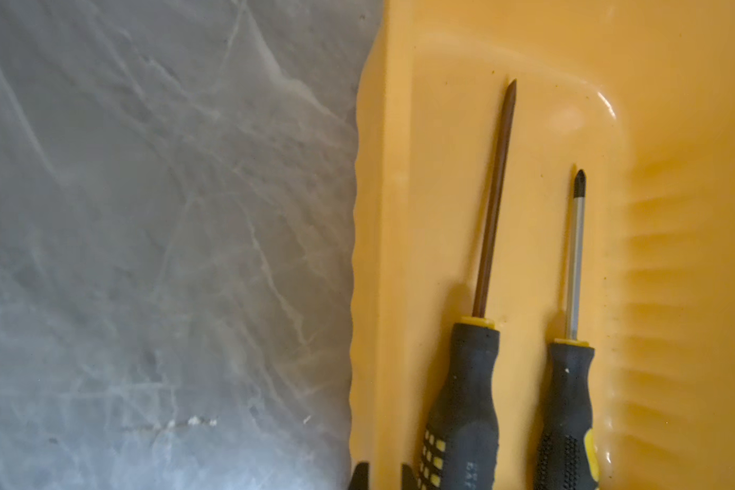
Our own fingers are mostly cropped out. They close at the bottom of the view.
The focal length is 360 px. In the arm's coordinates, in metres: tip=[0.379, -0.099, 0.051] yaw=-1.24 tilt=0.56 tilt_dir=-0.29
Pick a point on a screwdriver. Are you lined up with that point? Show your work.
Screwdriver: at (460, 436)
Going straight down, the gripper lands at: (336, 417)
Offset right in the picture ≈ 0.042 m
Offset up in the picture ≈ -0.004 m
Picture right, in the arm's axes = (cos(yaw), sin(yaw)) = (cos(-1.24), sin(-1.24)) = (0.325, -0.946)
Picture up, in the arm's axes = (-sin(yaw), cos(yaw)) = (0.946, 0.325)
Move = offset right * picture right + offset up * picture up = 0.042 * (0.325, -0.946) + (-0.004) * (0.946, 0.325) = (0.010, -0.041) m
New position = tip + move = (0.379, -0.099) + (0.010, -0.041) = (0.389, -0.140) m
Length of the move = sqrt(0.010^2 + (-0.041)^2) = 0.042 m
Lined up (within 0.02 m)? 0.042 >= 0.02, so no
